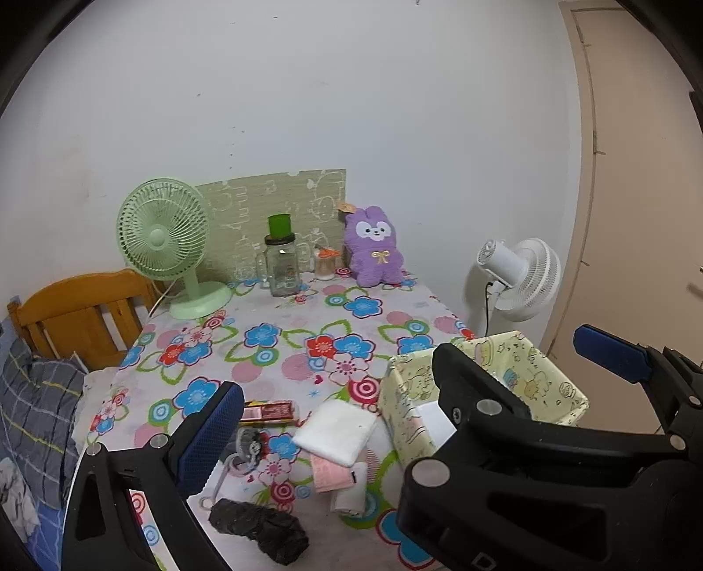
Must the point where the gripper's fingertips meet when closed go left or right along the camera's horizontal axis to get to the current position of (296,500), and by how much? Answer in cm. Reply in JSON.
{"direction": "left", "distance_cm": 6.1}

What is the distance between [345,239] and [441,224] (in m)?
0.332

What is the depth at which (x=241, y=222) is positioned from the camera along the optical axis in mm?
652

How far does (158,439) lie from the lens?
0.064 meters

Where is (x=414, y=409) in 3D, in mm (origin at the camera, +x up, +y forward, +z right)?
(-90, 225, 53)

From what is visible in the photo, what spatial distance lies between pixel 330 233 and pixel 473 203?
1.596 feet

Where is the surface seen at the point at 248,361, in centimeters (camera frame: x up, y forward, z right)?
(-9.1, 42.7, -18.0)

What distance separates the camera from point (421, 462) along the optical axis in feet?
0.158

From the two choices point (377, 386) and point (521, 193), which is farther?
point (521, 193)

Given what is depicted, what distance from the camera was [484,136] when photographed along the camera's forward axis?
2.224 feet

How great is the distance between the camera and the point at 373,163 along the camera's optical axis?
66.2 centimetres

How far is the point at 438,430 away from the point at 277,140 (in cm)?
70.4

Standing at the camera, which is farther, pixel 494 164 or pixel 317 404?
pixel 494 164

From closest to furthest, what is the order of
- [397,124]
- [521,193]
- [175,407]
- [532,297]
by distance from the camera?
[175,407] < [397,124] < [532,297] < [521,193]

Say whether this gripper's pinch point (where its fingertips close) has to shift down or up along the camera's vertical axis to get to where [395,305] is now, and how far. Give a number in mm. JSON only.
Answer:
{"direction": "up", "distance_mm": 38}

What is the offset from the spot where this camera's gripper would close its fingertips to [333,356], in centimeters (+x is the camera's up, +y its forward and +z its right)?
(-4.6, 31.0, -3.5)

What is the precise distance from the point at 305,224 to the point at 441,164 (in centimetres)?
44.2

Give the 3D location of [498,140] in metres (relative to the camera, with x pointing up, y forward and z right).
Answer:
(0.564, 0.691, 0.485)

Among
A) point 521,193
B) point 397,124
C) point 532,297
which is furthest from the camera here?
point 521,193

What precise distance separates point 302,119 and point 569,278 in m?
1.269

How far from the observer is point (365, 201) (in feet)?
2.337

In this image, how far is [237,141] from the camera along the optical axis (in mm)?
545

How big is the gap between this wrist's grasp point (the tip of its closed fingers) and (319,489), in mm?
183

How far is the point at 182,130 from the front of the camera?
18.87 inches

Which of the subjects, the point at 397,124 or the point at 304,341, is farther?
the point at 397,124

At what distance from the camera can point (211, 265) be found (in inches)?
26.83

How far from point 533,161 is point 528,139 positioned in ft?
0.296
